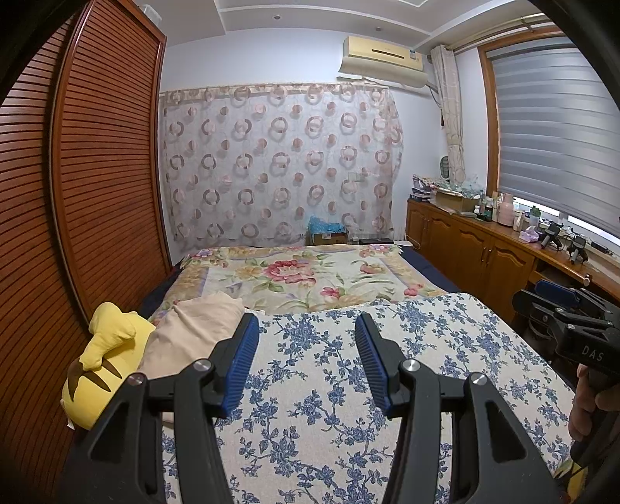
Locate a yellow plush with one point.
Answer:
(105,361)

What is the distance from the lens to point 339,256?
143.9 cm

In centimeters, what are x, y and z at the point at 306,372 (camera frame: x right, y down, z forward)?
(-0.1, 16.6, 31.7)

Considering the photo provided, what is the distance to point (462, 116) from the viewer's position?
1605 mm

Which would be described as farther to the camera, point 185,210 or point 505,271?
point 185,210

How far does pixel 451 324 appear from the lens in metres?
0.398

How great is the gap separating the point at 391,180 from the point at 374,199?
0.251m

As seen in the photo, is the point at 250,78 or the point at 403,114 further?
the point at 403,114

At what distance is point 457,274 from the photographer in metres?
1.579

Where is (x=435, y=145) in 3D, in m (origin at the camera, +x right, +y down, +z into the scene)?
(1.363, -1.183, 2.062)

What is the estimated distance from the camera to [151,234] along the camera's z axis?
1.004 metres

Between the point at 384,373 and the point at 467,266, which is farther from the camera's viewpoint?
the point at 467,266

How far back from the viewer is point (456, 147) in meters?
1.715

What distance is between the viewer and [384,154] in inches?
78.22

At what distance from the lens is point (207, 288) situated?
1.024m

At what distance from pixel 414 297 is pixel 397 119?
5.895 feet

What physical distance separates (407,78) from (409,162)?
88.6 cm

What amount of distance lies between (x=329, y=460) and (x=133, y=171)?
116.9cm
